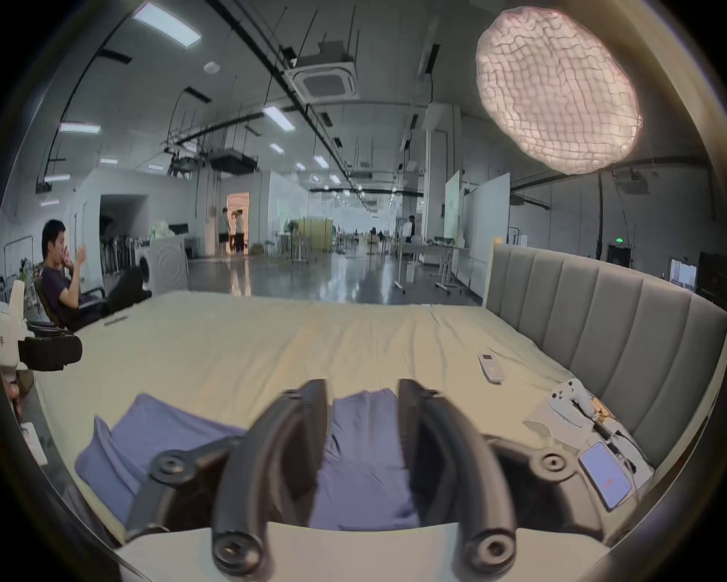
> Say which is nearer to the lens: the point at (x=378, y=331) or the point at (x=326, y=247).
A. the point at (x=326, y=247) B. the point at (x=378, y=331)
B
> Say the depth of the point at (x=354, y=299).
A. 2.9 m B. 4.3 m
A
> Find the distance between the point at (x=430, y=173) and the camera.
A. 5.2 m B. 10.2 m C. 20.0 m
A
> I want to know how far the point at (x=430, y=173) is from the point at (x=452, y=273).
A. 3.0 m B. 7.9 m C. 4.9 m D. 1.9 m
A
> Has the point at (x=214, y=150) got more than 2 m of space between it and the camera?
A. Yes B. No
A
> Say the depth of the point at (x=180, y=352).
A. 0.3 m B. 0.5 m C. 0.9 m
B
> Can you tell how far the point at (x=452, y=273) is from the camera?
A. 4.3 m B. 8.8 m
A
